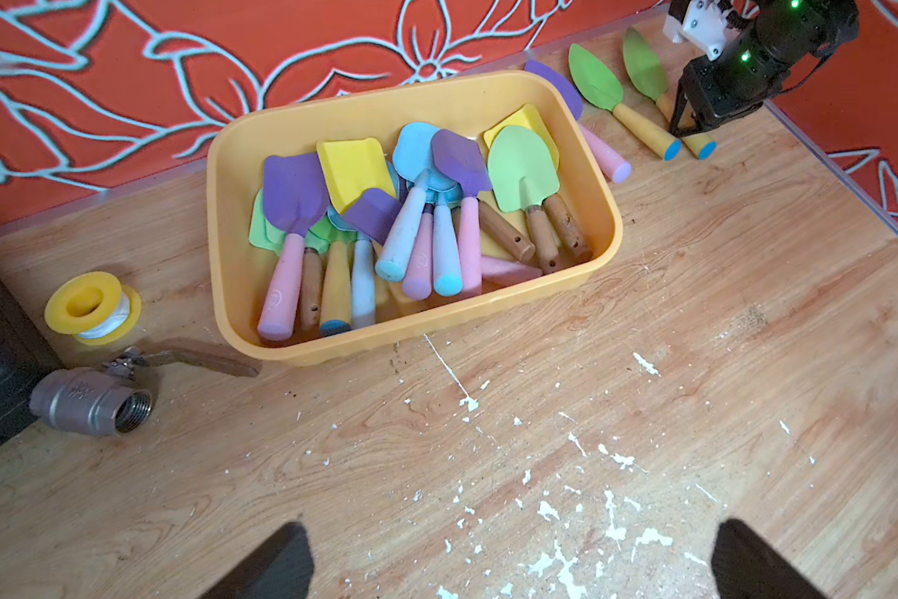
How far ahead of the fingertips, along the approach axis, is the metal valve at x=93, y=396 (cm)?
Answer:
Approximately 19.1 cm.
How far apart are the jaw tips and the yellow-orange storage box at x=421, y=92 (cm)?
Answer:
43.9 cm from the fingertips.
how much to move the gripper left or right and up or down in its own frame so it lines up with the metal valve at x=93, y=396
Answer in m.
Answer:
It's 0.316 m to the left and 0.113 m down in the gripper's frame.
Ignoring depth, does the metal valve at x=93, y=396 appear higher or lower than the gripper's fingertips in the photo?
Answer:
In the photo, the metal valve at x=93, y=396 appears higher than the gripper's fingertips.
